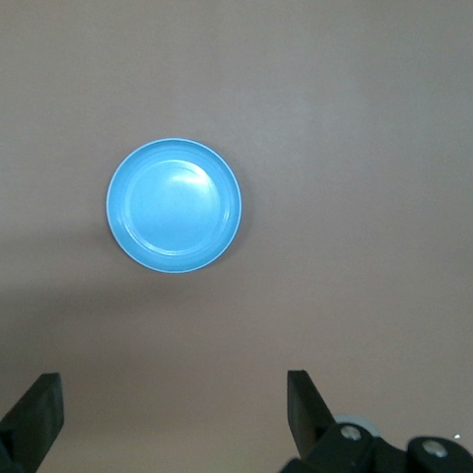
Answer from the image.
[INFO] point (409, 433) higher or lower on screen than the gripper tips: lower
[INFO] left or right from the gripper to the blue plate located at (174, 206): left
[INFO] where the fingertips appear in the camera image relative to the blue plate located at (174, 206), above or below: below
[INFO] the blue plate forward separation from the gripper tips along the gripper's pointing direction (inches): 16.7
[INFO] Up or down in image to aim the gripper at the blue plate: up
